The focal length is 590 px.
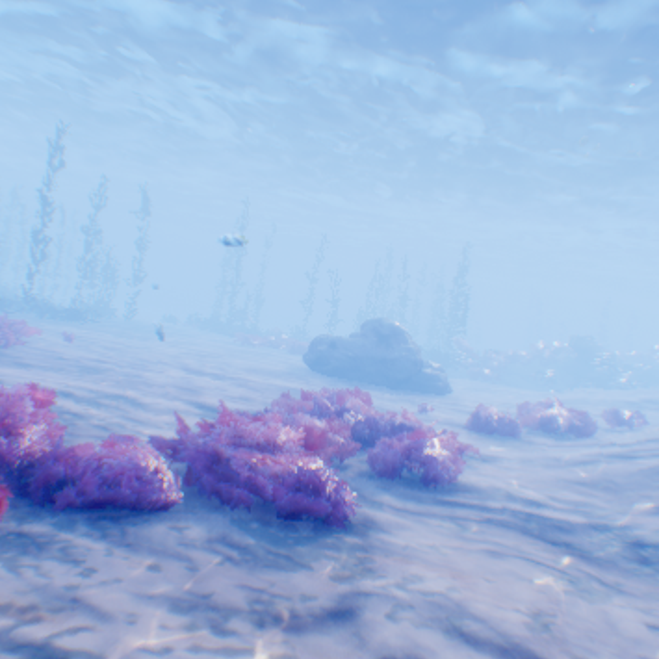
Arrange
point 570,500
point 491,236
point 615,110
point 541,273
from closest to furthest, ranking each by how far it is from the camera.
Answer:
point 570,500, point 615,110, point 491,236, point 541,273

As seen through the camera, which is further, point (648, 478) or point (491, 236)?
point (491, 236)

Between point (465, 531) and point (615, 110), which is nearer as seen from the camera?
point (465, 531)

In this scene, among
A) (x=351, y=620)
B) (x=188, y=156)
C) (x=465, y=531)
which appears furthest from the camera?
(x=188, y=156)

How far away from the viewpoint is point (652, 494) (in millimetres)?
7585

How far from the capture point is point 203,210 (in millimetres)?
71833

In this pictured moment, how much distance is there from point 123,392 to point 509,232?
4908 cm

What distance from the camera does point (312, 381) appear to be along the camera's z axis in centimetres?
1761

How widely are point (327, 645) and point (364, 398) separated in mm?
7981

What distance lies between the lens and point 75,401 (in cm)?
896

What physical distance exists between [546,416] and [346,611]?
1124 centimetres

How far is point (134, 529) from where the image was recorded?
4.52 meters

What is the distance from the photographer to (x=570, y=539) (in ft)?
19.7

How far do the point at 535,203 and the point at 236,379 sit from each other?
110 ft

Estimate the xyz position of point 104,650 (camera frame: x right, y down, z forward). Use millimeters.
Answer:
(-1098, 1575, 2979)

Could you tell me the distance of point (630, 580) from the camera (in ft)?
16.7

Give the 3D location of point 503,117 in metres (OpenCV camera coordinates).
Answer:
(8.29, -10.02, 27.68)

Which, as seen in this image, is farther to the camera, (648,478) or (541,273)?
(541,273)

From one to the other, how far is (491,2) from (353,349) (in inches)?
475

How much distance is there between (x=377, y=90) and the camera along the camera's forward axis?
2703cm

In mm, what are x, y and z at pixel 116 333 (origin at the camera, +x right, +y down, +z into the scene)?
(-8458, 126, 23911)

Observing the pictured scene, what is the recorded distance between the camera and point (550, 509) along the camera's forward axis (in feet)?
23.0

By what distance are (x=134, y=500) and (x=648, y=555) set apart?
484 centimetres
